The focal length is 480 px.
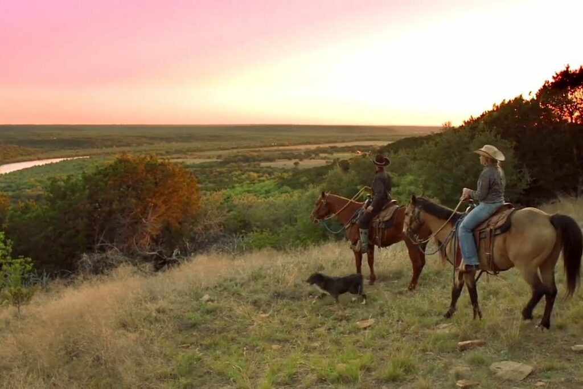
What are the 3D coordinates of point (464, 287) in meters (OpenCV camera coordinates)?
(3.30, 1.77, 9.20)

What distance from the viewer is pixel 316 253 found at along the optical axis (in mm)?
12930

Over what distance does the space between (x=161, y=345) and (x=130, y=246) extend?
1660 centimetres

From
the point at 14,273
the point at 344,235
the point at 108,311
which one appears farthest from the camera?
the point at 344,235

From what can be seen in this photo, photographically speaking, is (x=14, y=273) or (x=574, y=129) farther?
(x=574, y=129)

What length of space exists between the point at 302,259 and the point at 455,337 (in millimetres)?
5577

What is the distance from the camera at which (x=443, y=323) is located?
24.1 ft

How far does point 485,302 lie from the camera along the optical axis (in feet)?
26.5

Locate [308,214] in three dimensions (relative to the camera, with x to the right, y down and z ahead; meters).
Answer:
(0.78, 0.93, 22.50)

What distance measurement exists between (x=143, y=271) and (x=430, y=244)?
865 cm

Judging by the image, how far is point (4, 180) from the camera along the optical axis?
7200 cm

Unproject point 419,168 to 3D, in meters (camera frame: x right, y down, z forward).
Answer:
(6.03, -1.21, 22.78)

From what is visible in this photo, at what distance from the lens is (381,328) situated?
7246mm

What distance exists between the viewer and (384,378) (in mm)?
5719

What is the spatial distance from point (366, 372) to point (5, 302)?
32.9ft

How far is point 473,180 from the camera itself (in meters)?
20.9

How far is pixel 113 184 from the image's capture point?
23906 mm

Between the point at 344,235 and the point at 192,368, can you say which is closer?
the point at 192,368

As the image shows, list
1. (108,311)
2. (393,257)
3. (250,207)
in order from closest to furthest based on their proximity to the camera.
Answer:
(108,311) < (393,257) < (250,207)

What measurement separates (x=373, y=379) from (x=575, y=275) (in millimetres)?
3137

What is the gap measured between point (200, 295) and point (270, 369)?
158 inches

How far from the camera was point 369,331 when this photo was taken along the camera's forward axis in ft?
23.8
